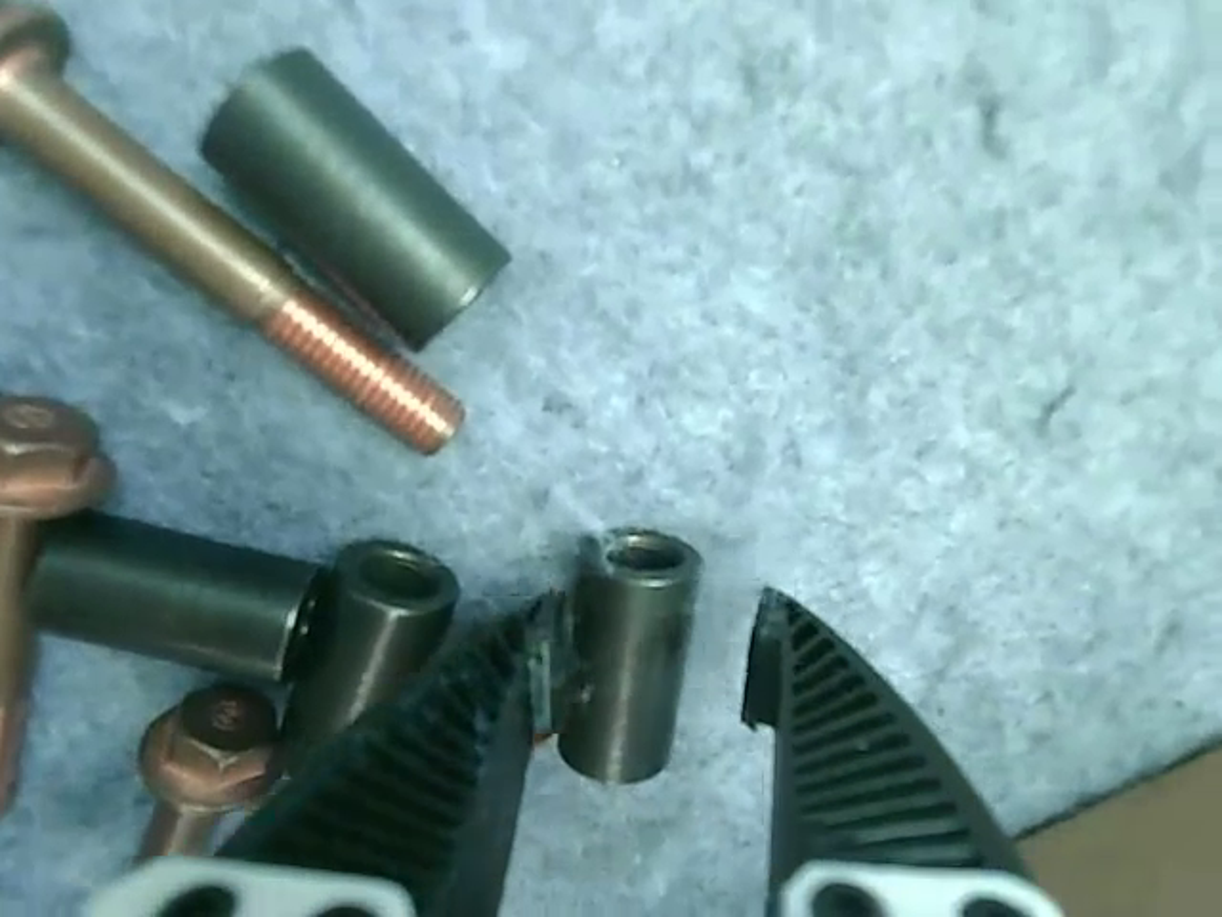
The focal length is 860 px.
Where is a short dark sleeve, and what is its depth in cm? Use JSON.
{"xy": [631, 671], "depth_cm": 11.4}
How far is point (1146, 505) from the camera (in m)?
0.133
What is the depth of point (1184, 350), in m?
0.125
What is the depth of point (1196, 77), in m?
0.112
